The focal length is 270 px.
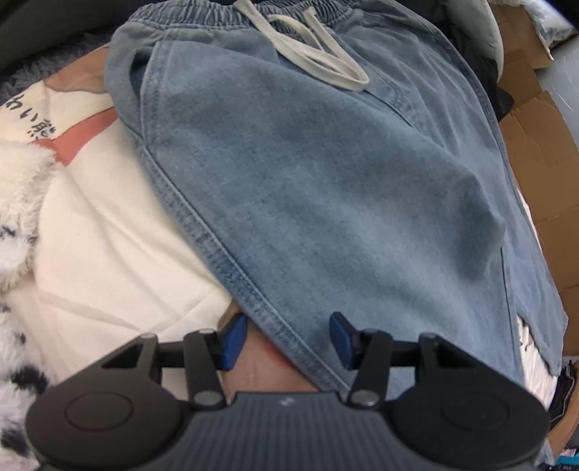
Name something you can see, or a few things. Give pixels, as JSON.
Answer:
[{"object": "white fluffy blanket", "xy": [18, 217]}]

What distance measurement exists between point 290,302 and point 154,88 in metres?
0.153

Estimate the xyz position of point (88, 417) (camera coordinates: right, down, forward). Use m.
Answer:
(-0.047, 0.039, 0.040)

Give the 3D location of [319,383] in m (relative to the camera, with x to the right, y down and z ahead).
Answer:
(0.020, 0.086, 0.159)

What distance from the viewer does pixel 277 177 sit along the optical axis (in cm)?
15.8

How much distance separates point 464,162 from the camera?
0.923ft

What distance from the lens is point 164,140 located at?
0.132 metres

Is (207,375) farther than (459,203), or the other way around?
(459,203)

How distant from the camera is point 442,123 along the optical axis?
0.870 ft

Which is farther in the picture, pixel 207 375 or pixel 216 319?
pixel 216 319

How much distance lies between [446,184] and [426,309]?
10.5 centimetres

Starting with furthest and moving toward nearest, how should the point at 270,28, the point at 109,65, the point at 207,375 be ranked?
the point at 270,28 → the point at 109,65 → the point at 207,375

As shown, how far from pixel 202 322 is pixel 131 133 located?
0.120 m

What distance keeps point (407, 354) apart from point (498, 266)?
271 mm

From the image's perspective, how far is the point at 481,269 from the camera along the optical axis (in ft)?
0.742

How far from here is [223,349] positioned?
96mm

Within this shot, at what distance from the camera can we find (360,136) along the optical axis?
16.2 cm

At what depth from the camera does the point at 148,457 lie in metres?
0.035
